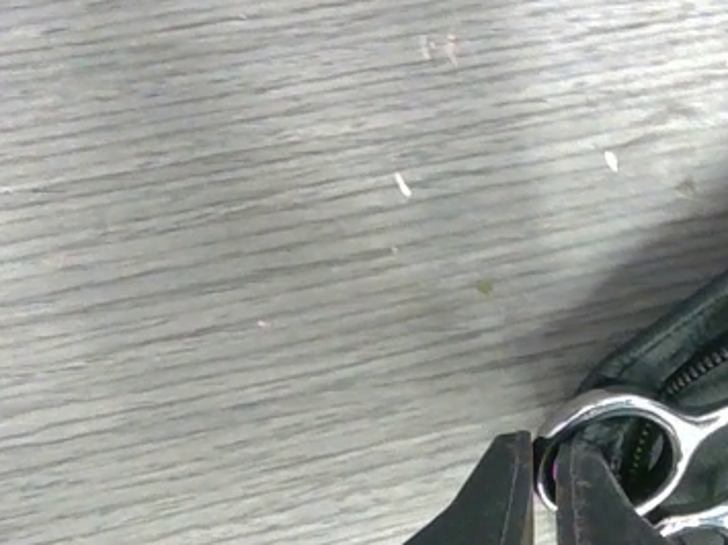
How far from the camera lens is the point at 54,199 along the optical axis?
145mm

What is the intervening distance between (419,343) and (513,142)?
0.038 m

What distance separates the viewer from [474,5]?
5.36 inches

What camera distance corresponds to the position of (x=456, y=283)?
0.152 meters

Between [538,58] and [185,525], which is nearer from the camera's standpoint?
[538,58]

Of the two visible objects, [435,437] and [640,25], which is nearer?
[640,25]

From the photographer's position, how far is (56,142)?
0.467ft

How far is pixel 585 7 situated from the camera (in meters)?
0.136

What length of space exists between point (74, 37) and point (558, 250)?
0.079 metres

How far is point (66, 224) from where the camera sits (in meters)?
0.147

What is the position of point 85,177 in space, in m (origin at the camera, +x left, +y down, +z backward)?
(0.040, -0.014, -0.144)

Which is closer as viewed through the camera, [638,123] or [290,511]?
[638,123]

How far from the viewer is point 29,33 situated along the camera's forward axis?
13.7 cm

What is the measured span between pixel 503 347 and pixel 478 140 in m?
0.037

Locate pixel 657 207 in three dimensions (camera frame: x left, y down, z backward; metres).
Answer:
(-0.050, -0.011, -0.148)

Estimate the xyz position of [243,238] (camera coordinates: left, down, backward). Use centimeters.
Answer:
(1.8, -0.5, -14.8)

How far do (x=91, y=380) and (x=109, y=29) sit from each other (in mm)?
56

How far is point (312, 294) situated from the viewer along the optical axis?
0.152 m

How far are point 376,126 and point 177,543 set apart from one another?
0.085 metres

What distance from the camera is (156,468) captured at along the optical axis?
0.163 metres
